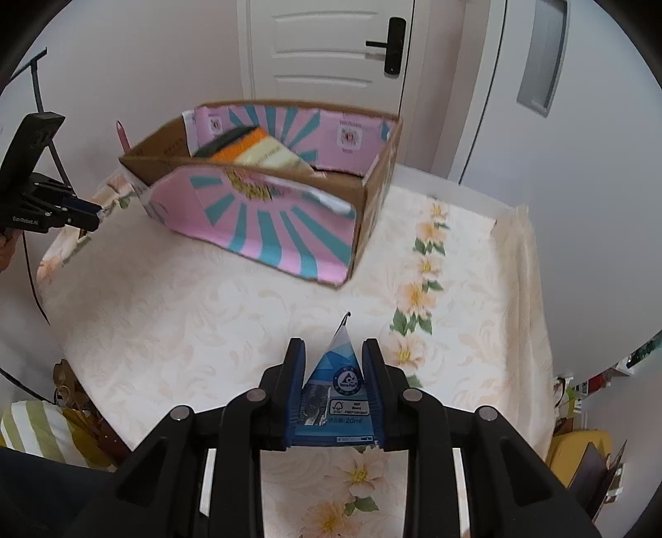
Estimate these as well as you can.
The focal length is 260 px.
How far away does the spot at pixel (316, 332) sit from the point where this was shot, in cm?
approx. 19.5 cm

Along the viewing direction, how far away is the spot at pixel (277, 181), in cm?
approx. 15.5 cm

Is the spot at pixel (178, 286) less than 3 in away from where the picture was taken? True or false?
false

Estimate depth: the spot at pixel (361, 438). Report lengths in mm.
approx. 84 mm

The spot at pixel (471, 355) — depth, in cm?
approx. 18.5 cm

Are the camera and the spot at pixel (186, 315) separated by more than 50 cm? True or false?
false

